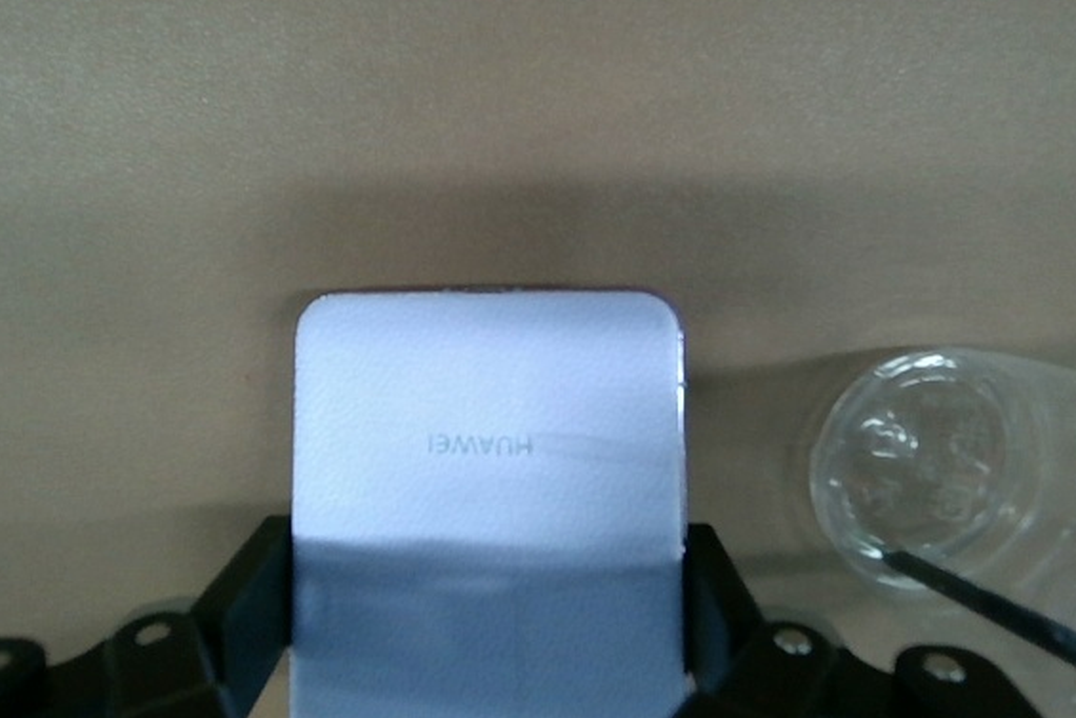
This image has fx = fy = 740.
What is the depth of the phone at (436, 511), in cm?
13.7
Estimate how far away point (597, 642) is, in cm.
13.2
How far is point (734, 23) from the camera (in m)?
0.162
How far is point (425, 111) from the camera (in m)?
0.155
